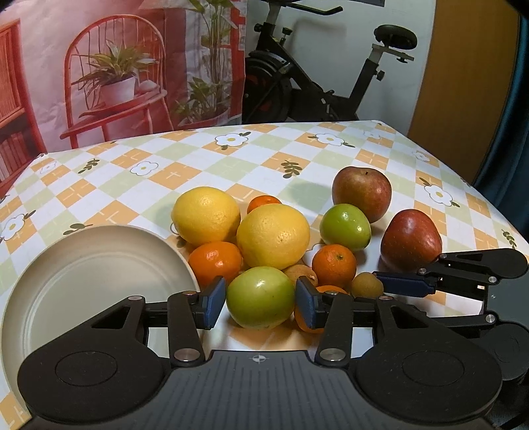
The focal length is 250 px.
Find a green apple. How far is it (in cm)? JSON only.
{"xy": [260, 296], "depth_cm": 15.0}
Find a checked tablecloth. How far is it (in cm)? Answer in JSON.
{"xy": [271, 155], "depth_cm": 37.6}
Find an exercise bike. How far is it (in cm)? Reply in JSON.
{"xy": [297, 82], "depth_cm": 115.1}
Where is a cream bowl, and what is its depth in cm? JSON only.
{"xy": [82, 274], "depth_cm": 18.9}
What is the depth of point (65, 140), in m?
0.59
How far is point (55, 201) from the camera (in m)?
0.27
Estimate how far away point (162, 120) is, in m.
0.91
